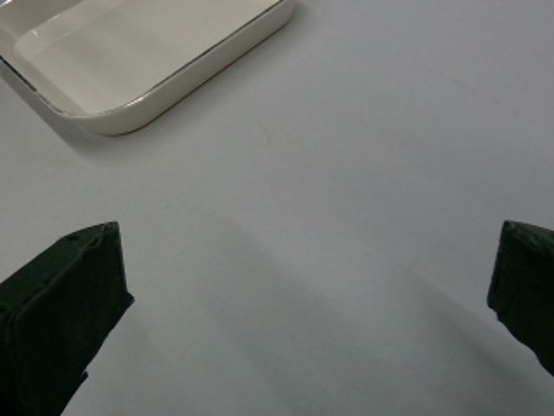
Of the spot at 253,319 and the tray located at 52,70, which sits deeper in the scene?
the tray located at 52,70

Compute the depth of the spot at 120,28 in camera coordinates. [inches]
8.8 inches

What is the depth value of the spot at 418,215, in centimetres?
13.2 centimetres

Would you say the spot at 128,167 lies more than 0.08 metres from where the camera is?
yes

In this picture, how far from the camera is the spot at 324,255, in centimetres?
12.8 centimetres

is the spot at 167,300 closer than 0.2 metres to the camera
yes

